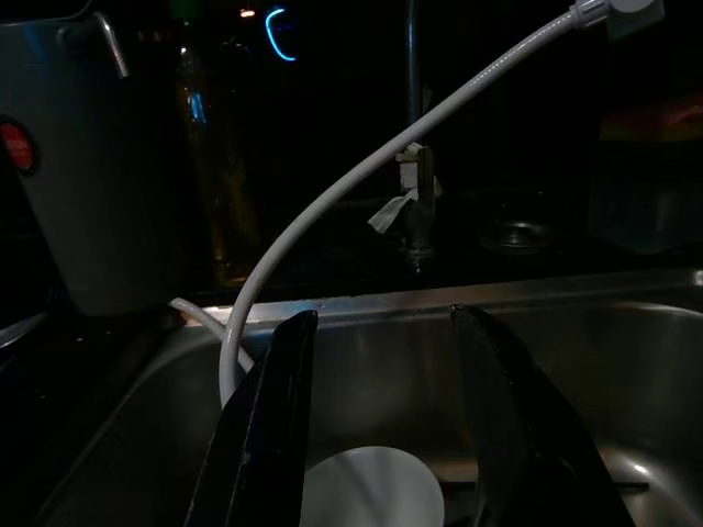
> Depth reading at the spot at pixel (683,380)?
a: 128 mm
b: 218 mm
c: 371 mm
c
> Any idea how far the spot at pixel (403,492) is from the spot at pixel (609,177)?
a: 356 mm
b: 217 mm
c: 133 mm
a
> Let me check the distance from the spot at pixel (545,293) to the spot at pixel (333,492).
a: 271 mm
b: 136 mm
a
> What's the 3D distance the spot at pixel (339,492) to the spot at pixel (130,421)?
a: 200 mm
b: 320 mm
a
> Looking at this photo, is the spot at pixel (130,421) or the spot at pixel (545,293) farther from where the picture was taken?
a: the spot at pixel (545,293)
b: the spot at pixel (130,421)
a
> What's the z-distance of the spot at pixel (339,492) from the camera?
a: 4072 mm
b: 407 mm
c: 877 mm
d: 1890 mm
b
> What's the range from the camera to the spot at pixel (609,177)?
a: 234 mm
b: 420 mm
b
